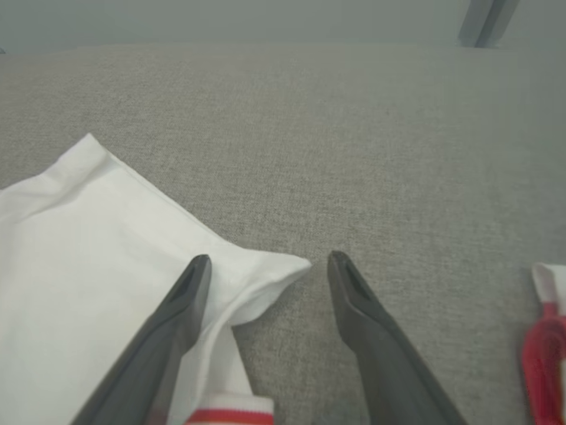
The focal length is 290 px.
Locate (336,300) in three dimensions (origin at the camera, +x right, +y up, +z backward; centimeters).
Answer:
(1.7, -2.8, -9.3)

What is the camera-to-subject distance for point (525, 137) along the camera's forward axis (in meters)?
0.16

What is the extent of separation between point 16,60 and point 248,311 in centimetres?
33.4

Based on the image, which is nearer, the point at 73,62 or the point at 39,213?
the point at 39,213

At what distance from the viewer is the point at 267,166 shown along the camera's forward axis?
14.7 cm

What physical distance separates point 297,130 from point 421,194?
0.07 metres

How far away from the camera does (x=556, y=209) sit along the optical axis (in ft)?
0.42

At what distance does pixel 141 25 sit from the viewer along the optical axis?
1.830ft

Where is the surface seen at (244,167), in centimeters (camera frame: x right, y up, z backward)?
(-2.0, 2.2, -14.7)

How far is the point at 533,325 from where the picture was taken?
90mm

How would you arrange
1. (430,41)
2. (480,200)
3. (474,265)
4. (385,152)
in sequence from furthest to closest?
(430,41)
(385,152)
(480,200)
(474,265)

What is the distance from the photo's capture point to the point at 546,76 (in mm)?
202

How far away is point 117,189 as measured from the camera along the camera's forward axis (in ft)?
0.41

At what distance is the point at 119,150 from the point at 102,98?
6.6 cm

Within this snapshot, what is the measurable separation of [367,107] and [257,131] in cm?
6.6

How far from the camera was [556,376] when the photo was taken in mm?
79

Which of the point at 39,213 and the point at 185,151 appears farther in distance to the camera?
the point at 185,151
